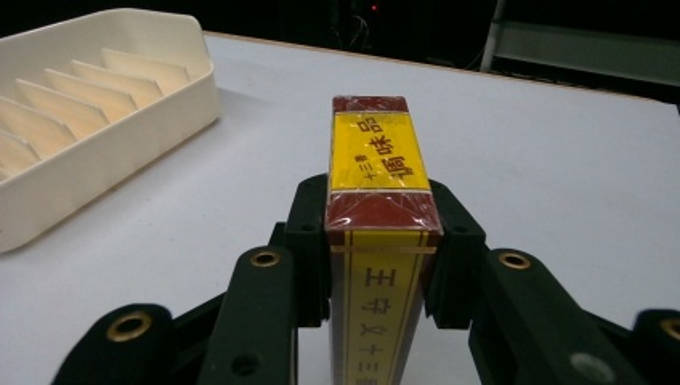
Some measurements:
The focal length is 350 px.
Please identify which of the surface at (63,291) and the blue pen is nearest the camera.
not in view
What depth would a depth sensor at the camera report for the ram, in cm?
not in frame
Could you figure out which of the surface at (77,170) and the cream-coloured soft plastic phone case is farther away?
not visible
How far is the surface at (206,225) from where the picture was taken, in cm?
approximately 24.3 cm
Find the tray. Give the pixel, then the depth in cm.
(97,121), 25.9 cm
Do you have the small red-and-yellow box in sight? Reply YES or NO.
YES
